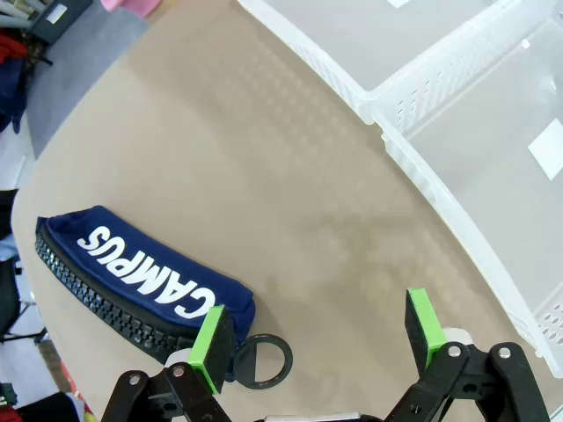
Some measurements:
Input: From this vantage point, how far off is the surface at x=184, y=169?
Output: 28.3 cm.
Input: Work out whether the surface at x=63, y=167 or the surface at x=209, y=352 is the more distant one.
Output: The surface at x=63, y=167, it's more distant.
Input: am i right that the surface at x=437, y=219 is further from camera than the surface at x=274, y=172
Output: No
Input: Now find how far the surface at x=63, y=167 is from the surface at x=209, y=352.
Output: The distance is about 35.2 cm.
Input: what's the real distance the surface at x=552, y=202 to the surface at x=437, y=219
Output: That's roughly 11.1 cm.
